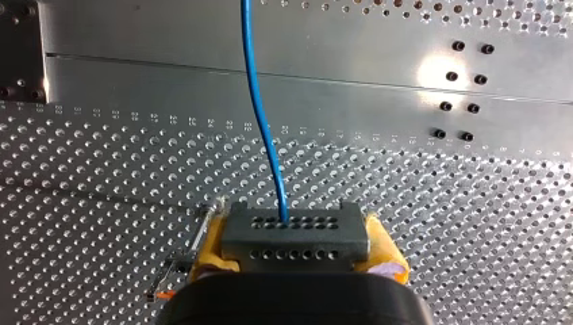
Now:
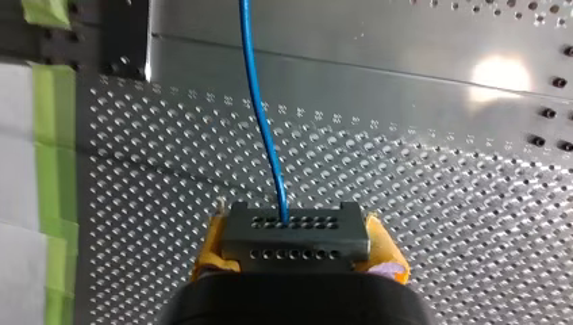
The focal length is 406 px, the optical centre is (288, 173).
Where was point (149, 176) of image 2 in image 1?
[63, 201]
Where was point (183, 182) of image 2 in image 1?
[99, 204]
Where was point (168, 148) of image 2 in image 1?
[78, 170]
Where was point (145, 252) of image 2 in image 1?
[69, 280]
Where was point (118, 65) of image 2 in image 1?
[14, 89]
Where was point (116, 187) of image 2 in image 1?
[29, 215]
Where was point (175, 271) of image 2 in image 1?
[103, 296]
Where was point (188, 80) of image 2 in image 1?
[91, 98]
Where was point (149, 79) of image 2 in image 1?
[49, 100]
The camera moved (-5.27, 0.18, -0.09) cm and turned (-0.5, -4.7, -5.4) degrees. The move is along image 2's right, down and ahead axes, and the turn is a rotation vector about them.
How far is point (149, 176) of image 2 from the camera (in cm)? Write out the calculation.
In image 1: (63, 201)
Lens distortion: small
Without the rotation = (63, 201) rotated by (0.5, 4.7, 5.4) degrees = (103, 177)
Shift in x = 103 - 149 = -46 px
Pixels from centre = 103 - 288 = -185 px
Depth = (focal length * move right - pixels from centre * move ahead) / shift = (406 * (-5.27) - (-185) * (-0.09)) / (-46) = (-2139.62 - 16.65) / (-46) = -2156.27 / (-46) = 46.9 cm
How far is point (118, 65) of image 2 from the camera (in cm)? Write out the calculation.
In image 1: (14, 89)
Lens distortion: small
Without the rotation = (14, 89) rotated by (0.5, 4.7, 5.4) degrees = (68, 67)
Shift in x = 68 - 118 = -50 px
Pixels from centre = 68 - 288 = -220 px
Depth = (focal length * move right - pixels from centre * move ahead) / shift = (406 * (-5.27) - (-220) * (-0.09)) / (-50) = (-2139.62 - 19.8) / (-50) = -2159.42 / (-50) = 43.2 cm
